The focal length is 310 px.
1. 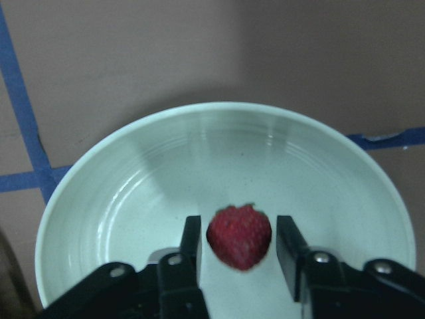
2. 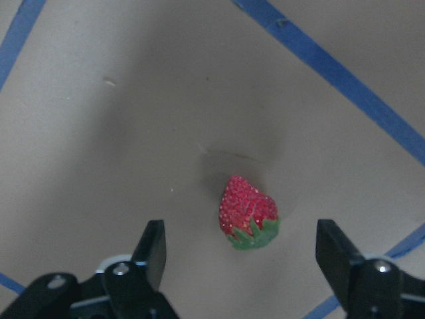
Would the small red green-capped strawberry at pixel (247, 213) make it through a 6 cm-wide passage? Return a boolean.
True
